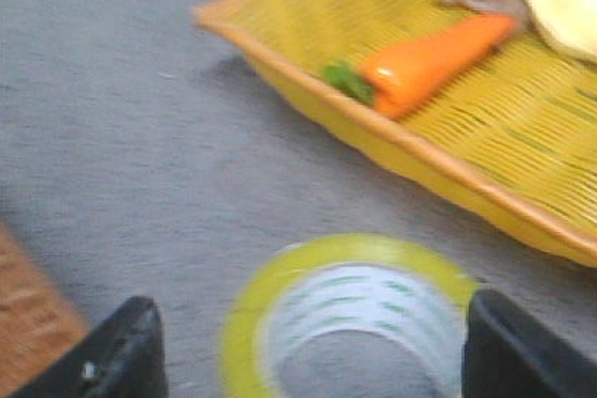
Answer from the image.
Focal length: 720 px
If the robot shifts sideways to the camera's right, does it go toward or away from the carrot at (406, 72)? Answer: Toward
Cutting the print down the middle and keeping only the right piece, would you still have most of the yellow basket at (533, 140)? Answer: Yes
